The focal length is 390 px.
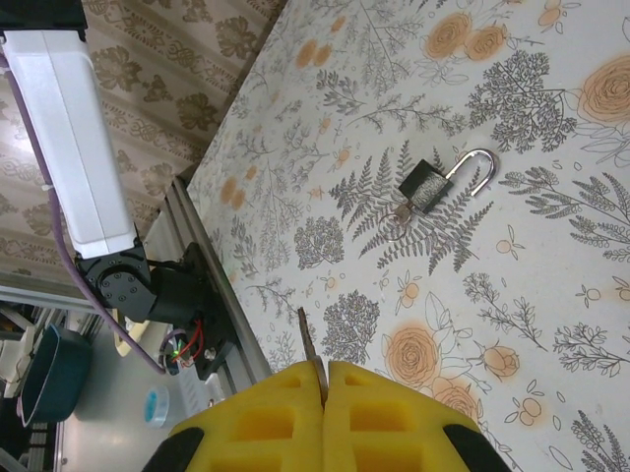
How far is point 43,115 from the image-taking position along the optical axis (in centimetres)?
30.7

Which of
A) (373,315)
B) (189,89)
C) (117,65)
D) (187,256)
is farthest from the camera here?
(189,89)

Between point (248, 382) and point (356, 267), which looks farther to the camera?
point (248, 382)

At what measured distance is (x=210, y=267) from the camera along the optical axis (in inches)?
19.50

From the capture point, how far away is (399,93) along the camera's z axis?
0.33m

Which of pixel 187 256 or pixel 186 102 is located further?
pixel 186 102

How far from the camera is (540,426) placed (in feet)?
0.61

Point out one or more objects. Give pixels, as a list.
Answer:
- key [308, 346]

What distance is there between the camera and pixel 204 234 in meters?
0.55

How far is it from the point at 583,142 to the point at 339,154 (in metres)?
0.20

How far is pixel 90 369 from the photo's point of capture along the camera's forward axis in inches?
28.78

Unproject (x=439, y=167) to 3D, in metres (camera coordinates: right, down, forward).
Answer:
(0.088, -0.049, 0.278)

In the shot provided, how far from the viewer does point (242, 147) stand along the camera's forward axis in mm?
534

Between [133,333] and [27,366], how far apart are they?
79.8cm

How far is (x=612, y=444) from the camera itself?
166 mm

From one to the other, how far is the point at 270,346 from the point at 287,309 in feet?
0.13

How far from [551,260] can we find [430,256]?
0.07 metres

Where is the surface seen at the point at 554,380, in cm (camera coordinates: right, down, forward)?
(11.7, 7.2, 18.8)
